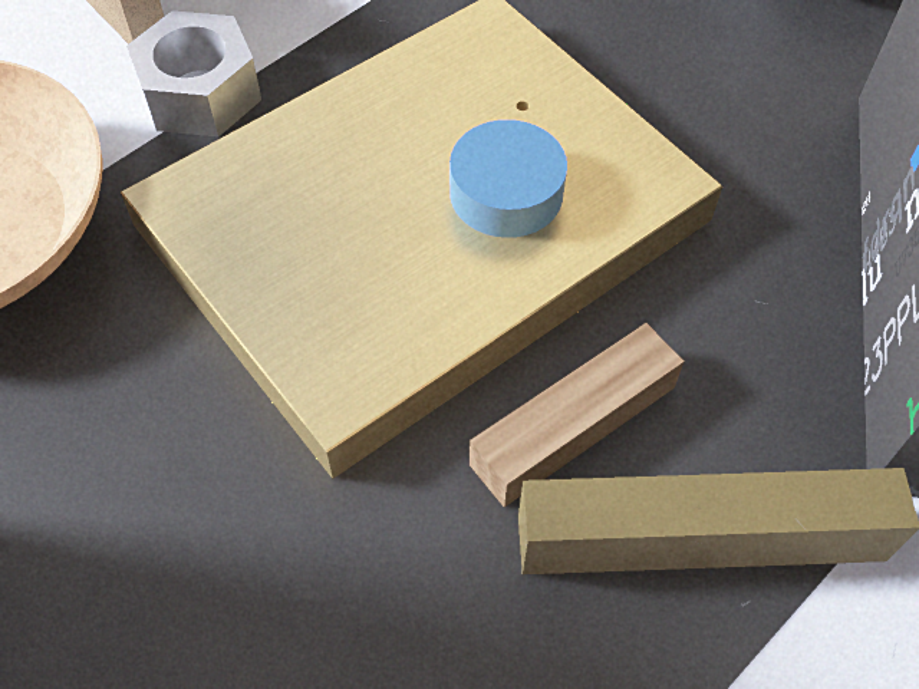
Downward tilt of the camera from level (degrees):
58
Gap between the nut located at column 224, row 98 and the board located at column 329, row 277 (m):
0.016
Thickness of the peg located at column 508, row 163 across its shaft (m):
0.036
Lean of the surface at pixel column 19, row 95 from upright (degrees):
33
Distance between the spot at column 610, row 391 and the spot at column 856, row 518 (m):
0.073
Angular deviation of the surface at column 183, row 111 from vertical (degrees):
0
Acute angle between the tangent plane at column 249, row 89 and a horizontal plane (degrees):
90
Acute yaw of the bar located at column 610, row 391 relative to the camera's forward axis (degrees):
53
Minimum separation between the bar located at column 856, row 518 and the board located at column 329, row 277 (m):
0.042
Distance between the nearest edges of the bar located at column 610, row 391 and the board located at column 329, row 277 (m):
0.020
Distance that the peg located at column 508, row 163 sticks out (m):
0.014
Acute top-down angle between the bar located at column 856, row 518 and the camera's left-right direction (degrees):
2
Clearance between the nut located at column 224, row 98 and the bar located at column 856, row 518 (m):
0.173
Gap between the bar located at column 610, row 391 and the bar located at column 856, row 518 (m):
0.005
